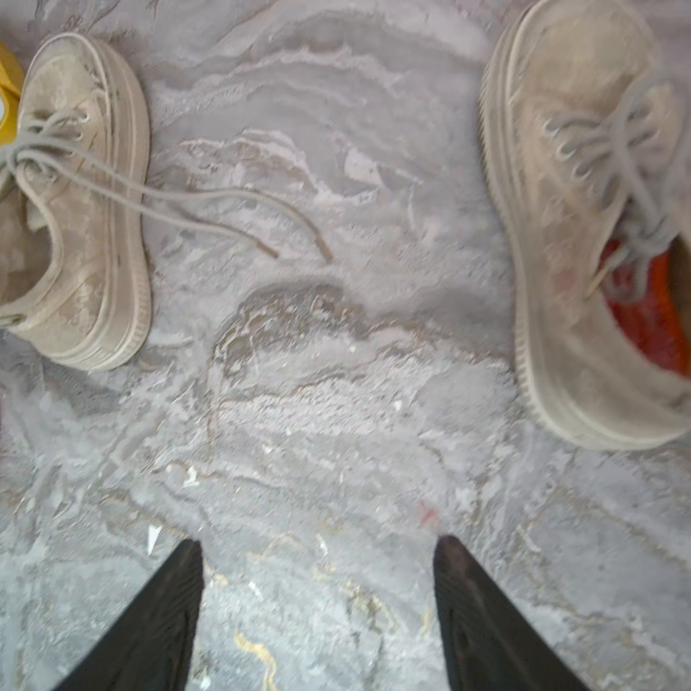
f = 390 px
Give the fingertip-relative position of the shoe seen at column 629, row 358, gripper frame. (in centimetres)
right 13.3 cm; up 0.6 cm; forward 8.6 cm
